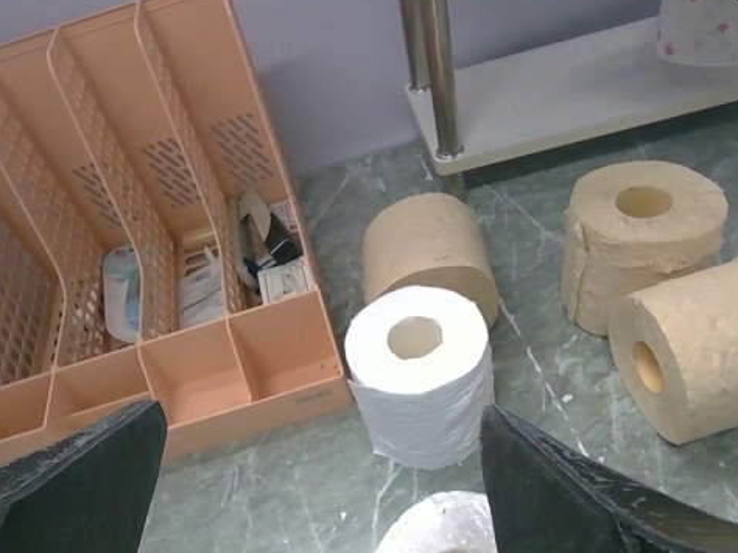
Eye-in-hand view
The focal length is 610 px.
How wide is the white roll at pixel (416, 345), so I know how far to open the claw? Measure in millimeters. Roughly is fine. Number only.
99
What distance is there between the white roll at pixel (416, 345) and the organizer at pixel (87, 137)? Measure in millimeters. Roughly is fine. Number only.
361
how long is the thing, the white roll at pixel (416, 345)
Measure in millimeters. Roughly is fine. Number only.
143
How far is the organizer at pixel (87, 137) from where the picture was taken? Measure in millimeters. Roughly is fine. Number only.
559
